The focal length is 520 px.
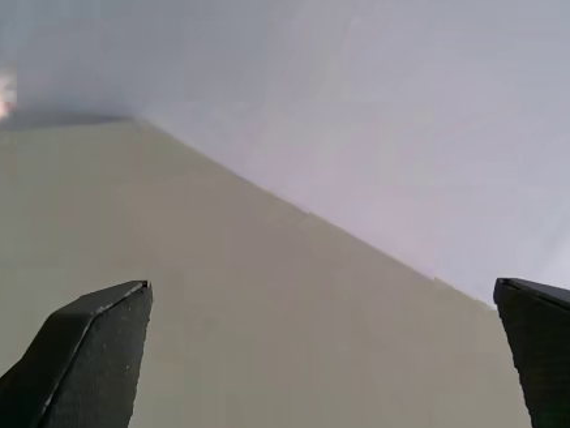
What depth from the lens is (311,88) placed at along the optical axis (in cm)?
80.7

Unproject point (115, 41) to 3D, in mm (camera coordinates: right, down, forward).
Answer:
(-274, -280, 847)

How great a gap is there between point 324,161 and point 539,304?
0.74 m

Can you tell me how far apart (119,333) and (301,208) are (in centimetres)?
76.5

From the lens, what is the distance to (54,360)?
65 millimetres

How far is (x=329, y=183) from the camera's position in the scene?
32.51 inches

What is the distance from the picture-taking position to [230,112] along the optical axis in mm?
836

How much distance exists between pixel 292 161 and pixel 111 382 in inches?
29.98

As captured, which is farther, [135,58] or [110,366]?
[135,58]

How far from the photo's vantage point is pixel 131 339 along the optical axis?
0.09 metres

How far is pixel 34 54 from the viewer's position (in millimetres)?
877

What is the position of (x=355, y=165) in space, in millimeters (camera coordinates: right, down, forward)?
(111, -75, 813)

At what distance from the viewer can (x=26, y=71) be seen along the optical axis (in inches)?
34.95

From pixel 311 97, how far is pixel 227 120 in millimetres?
139

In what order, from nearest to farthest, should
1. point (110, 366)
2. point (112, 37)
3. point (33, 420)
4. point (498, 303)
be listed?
point (33, 420) < point (110, 366) < point (498, 303) < point (112, 37)

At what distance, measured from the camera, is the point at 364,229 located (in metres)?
0.83

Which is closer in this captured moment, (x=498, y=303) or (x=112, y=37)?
(x=498, y=303)

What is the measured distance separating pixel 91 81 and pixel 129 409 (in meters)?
0.88

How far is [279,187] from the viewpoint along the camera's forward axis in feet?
2.76

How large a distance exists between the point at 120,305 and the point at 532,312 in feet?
0.23

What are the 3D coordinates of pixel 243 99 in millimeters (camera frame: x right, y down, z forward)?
(-65, -180, 829)

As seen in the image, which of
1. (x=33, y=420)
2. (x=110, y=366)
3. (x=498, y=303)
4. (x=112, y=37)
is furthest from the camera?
(x=112, y=37)

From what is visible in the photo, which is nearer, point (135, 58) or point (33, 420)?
point (33, 420)
